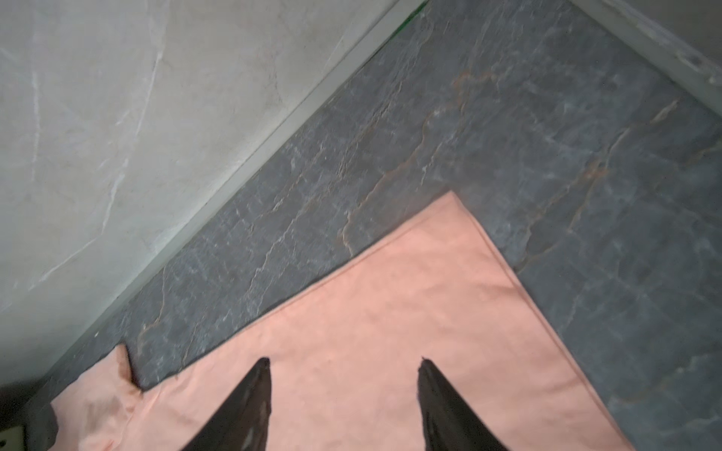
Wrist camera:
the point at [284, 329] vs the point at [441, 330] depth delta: 5.1 centimeters
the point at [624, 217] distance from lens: 14.4 centimeters
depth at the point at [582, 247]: 15.0 centimeters
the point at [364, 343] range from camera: 19.7 centimeters
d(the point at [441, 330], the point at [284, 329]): 13.3 centimeters
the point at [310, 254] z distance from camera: 22.4 centimeters
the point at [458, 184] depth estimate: 18.1 centimeters
